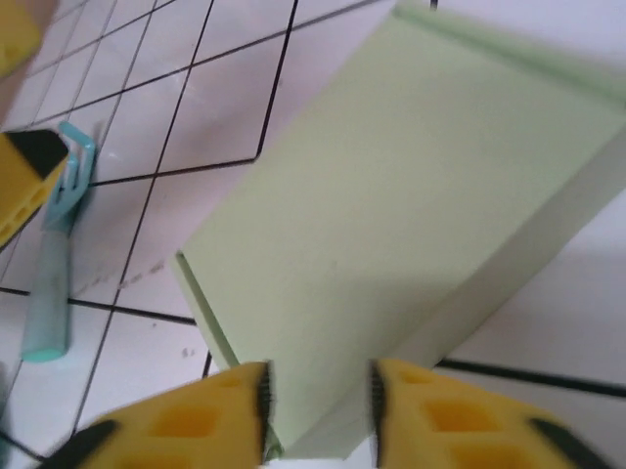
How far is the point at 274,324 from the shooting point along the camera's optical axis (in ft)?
0.46

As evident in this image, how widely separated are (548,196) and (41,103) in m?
0.58

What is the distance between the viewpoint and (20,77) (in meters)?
0.58

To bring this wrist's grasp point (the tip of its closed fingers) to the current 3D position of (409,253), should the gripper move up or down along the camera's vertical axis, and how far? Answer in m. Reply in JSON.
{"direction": "up", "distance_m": 0.030}

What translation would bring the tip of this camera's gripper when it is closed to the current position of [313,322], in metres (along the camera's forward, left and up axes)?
(0.039, 0.002, 0.006)

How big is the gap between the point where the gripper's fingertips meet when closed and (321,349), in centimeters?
3.4

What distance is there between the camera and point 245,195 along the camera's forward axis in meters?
0.17

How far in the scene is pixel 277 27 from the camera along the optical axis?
0.27 metres

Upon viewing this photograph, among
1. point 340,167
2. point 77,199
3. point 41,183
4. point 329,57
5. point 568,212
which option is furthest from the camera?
point 77,199

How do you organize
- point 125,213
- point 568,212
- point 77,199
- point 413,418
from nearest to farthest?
point 413,418
point 568,212
point 125,213
point 77,199

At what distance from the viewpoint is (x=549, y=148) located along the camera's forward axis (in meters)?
0.11

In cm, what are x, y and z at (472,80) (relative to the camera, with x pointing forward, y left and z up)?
(13.1, -5.5, 5.4)

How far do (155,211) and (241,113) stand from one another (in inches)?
3.62

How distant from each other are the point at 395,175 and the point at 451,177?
1.9 cm

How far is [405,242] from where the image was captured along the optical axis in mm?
125

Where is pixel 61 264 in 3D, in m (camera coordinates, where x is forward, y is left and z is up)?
(0.298, 0.196, -0.020)

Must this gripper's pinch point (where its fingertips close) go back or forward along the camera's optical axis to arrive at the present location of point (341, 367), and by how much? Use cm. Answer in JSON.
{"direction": "forward", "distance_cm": 2.9}

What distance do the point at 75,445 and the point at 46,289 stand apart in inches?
10.86

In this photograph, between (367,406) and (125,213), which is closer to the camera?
(367,406)

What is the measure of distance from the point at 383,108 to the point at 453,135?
3.0cm

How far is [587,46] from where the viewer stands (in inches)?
6.05

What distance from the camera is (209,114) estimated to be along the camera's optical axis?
0.28 m

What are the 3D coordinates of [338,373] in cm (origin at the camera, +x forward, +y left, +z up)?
(12.2, -0.8, -4.3)

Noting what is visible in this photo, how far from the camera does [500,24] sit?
0.18 meters

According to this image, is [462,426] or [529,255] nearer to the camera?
[462,426]

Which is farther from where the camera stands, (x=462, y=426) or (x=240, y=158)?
(x=240, y=158)

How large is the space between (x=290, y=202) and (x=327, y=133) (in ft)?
0.11
